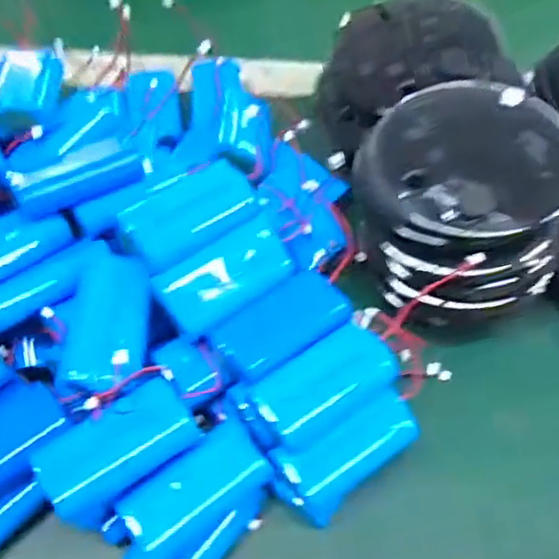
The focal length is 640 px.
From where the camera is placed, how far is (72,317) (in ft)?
1.02

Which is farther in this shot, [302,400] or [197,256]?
[197,256]

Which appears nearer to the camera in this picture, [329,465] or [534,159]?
[329,465]

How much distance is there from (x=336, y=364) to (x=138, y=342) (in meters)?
0.10

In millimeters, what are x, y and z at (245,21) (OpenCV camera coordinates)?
(-42, -327, 844)

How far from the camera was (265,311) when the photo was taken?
0.34m

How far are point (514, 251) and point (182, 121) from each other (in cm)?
25.3

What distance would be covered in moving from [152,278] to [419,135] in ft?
0.51

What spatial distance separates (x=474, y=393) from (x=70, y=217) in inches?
9.81

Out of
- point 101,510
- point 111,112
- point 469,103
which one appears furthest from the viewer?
point 111,112

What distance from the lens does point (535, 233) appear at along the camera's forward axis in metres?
0.33

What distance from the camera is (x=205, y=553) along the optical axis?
29.1cm

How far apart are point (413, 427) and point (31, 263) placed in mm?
208

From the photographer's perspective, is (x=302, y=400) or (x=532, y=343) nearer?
(x=302, y=400)

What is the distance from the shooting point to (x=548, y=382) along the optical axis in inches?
15.20

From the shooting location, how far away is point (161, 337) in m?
0.33

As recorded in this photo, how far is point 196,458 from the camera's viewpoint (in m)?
0.29

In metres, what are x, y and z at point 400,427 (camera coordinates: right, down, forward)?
(0.059, 0.073, 0.306)

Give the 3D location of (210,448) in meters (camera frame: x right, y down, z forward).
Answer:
(-0.032, 0.080, 0.299)

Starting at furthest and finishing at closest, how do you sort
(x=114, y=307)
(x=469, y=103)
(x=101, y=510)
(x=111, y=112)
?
(x=111, y=112) → (x=469, y=103) → (x=114, y=307) → (x=101, y=510)

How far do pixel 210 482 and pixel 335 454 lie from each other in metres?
0.06

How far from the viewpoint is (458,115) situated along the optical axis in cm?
34.4

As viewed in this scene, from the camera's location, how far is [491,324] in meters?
0.38
